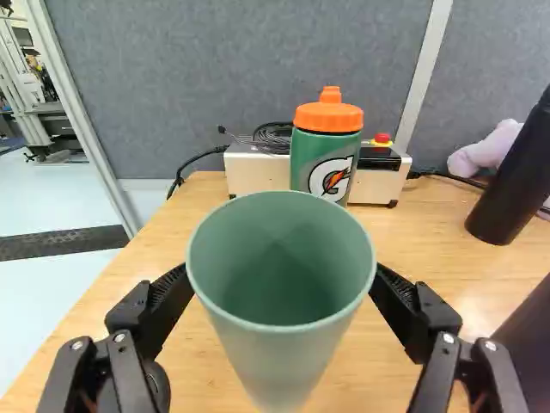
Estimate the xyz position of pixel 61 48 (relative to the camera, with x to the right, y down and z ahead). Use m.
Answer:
(-0.509, -0.381, 0.441)

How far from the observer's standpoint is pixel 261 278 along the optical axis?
0.166m

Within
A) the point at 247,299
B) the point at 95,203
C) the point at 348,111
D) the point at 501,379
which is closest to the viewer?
the point at 501,379

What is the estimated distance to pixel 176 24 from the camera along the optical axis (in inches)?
16.91

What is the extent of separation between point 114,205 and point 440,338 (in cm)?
82.8

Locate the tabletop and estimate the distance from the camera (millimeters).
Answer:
(198,361), 199 millimeters

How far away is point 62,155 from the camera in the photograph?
2.578 metres

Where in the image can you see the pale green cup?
[279, 361]

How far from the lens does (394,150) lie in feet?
1.336

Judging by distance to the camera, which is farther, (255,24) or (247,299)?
(255,24)

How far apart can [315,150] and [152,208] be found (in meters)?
0.679

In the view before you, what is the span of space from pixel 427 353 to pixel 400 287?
0.039 meters

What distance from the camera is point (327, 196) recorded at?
0.740ft

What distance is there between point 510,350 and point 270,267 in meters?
0.192

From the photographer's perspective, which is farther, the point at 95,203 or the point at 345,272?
the point at 95,203

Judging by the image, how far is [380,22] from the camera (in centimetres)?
42.8

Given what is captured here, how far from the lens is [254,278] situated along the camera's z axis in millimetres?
162

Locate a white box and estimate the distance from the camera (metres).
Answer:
(258, 170), 0.404 metres

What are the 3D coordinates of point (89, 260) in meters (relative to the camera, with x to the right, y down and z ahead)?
(-1.103, 0.259, 1.150)

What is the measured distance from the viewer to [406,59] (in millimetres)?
464
